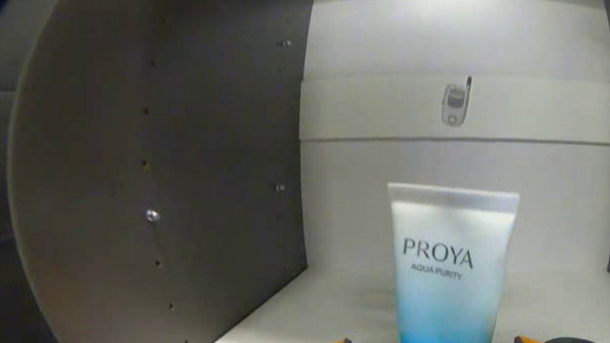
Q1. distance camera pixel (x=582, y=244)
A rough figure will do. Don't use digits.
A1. ten inches

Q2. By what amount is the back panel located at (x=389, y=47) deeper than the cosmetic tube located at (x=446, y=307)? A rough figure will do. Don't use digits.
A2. nine inches

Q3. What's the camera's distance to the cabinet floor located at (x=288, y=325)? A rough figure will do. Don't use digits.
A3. ten inches

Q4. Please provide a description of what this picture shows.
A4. A white and blue PROYA Aqua Purity tube stands inside a pale compartment beside a dark side panel with small holes, with a picture of a mobile phone on the strip behind it.

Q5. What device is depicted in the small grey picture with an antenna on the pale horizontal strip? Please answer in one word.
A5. Phone

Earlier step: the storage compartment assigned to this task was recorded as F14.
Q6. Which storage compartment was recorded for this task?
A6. Compartment F14

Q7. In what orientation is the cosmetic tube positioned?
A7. Upright, cap end down

